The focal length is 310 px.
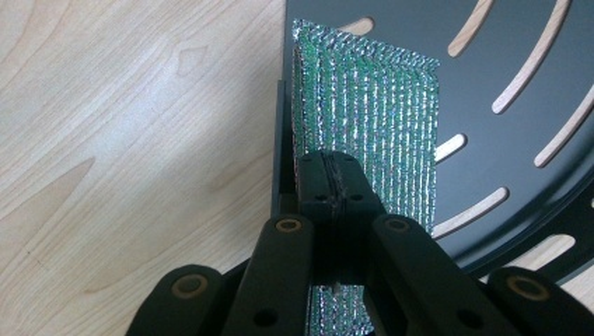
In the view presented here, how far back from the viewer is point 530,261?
0.179 meters

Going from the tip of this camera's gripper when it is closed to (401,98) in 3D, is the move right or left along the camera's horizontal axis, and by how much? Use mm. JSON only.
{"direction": "right", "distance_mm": 38}

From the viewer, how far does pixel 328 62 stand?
0.122 metres

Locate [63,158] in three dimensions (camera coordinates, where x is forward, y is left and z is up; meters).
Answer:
(0.161, 0.125, 0.005)

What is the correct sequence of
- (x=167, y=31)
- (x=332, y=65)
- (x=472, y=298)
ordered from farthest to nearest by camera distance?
(x=167, y=31), (x=332, y=65), (x=472, y=298)

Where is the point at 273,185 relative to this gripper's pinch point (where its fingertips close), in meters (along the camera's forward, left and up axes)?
(0.053, 0.022, -0.002)

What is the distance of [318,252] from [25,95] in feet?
0.574

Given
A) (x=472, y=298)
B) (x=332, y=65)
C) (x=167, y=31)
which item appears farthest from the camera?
(x=167, y=31)

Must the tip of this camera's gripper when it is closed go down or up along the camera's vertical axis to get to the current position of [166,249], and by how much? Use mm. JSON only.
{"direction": "down", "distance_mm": 38}

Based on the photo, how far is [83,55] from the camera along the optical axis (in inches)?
6.13

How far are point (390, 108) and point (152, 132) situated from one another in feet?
0.400

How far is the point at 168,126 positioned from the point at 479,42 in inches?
6.81

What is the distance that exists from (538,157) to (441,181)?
57 millimetres

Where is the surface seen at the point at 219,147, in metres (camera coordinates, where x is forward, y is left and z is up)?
(0.164, 0.042, 0.011)

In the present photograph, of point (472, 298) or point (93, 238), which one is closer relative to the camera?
point (472, 298)

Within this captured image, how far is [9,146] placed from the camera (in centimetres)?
15.9

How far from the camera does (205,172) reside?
0.542 feet

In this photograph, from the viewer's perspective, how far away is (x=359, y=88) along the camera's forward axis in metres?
0.128

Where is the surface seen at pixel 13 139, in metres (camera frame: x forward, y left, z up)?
(0.159, 0.149, 0.015)

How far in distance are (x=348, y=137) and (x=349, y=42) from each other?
41mm

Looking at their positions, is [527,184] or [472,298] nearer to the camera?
[472,298]

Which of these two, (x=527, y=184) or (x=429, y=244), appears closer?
(x=429, y=244)

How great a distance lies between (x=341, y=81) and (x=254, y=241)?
0.324ft

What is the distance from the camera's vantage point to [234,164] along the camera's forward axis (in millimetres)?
166

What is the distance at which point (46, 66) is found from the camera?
15.6 cm

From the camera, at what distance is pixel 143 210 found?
0.166 m

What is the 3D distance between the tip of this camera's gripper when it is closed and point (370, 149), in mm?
35
